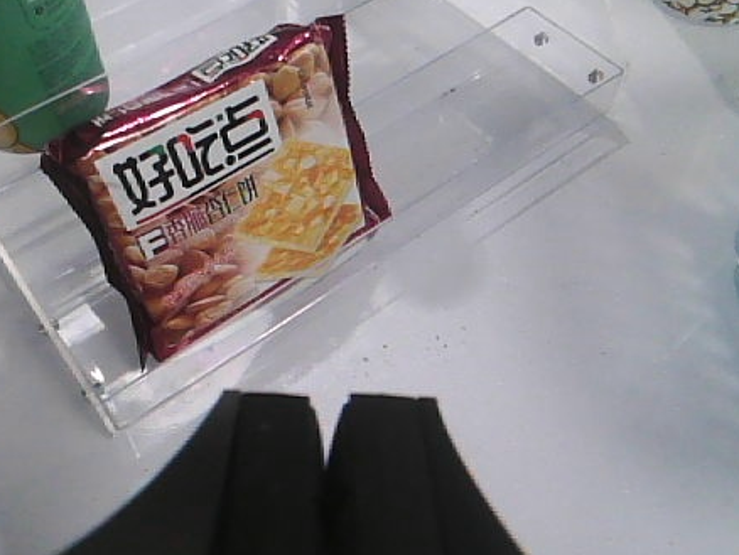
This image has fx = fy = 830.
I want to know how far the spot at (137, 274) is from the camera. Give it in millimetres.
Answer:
It's 356 millimetres away.
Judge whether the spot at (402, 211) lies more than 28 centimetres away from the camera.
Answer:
yep
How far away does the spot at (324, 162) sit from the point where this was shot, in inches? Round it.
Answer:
I'd say 15 inches.
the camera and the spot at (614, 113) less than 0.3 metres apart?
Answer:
nope
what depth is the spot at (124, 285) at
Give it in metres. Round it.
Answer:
Somewhere near 0.36 metres.
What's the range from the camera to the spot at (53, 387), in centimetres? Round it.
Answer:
Its depth is about 40 centimetres.
